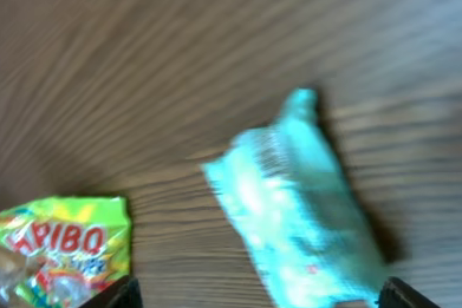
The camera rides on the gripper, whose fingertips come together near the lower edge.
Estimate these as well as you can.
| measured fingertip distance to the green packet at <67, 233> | 28 centimetres |
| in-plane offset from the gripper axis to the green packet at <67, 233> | 16 centimetres to the left and 12 centimetres down |
